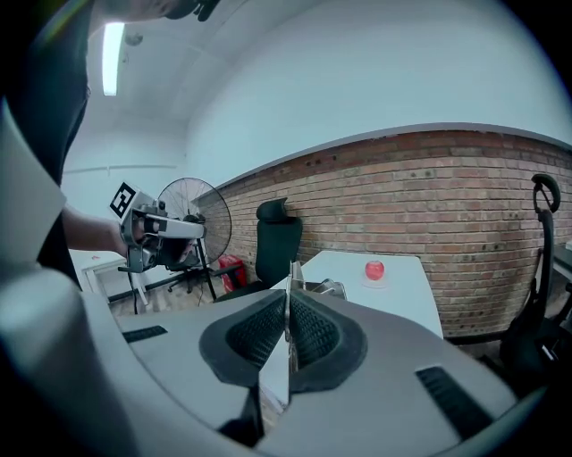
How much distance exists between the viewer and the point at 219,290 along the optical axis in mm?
1951

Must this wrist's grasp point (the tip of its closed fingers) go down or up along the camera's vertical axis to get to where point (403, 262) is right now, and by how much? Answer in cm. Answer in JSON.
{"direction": "down", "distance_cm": 13.4}

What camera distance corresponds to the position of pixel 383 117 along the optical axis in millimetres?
478

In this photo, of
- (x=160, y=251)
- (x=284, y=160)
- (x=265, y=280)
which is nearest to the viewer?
(x=160, y=251)

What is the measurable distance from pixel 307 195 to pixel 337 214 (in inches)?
10.15

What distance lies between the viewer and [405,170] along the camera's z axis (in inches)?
22.42

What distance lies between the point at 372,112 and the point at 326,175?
0.46m

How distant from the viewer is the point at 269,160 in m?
0.97

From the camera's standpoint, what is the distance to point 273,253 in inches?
41.02

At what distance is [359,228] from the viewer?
790 millimetres

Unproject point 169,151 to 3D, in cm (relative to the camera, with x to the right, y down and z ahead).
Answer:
(-236.1, -156.2, 206.0)

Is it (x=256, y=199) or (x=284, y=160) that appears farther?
(x=256, y=199)

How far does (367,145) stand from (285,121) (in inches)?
22.65

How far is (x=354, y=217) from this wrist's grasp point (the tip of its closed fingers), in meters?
0.83

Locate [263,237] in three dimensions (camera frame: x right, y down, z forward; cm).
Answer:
(-19.0, 9.0, 116.8)

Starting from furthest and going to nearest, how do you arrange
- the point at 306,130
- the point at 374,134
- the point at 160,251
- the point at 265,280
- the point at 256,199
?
the point at 256,199 → the point at 265,280 → the point at 306,130 → the point at 374,134 → the point at 160,251

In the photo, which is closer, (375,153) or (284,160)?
(375,153)

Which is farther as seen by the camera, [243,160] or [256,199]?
[256,199]

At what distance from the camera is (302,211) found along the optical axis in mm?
1031

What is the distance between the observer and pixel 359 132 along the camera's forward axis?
0.57 m

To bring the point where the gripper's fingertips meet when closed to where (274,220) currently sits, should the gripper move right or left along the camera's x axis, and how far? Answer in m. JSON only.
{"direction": "left", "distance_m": 0.072}

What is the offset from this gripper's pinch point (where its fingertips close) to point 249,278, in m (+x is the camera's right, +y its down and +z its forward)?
(-0.451, 0.617, 1.570)

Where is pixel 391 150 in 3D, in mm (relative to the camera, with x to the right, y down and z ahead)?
(602, -436, 589)

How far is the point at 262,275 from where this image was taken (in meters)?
1.14

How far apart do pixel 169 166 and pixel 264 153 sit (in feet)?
8.30

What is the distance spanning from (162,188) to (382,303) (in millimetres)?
3338

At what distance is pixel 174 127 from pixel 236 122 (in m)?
2.34
